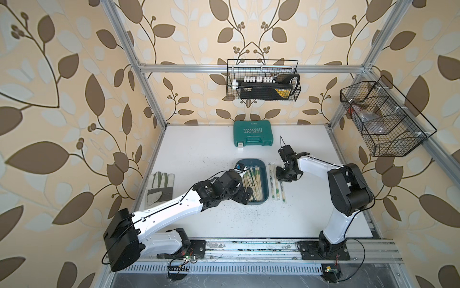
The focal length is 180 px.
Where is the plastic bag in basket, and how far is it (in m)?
(372, 122), 0.712 m
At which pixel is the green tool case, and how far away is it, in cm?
(246, 132), 111.7 cm
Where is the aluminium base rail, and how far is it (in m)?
(232, 251), 0.766 m
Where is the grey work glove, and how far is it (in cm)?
(160, 189), 93.4 cm
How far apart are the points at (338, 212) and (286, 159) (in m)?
0.30
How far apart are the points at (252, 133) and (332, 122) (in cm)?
58.0
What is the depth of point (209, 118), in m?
1.22
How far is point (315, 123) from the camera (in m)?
1.25
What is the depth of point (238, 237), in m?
0.80
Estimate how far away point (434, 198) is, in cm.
61.0
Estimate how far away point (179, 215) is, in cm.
48.6
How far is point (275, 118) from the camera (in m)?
1.22
